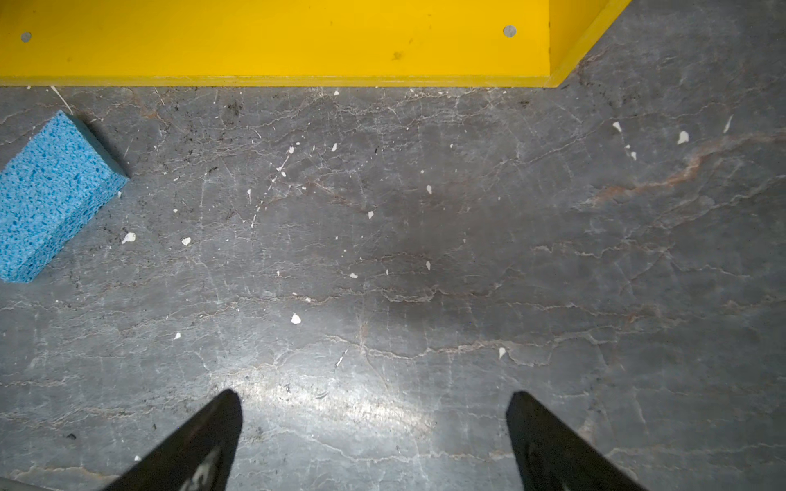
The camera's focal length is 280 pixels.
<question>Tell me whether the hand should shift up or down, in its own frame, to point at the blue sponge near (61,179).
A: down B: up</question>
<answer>B: up</answer>
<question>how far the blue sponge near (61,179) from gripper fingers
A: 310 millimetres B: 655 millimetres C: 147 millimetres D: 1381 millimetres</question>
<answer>A: 310 millimetres</answer>
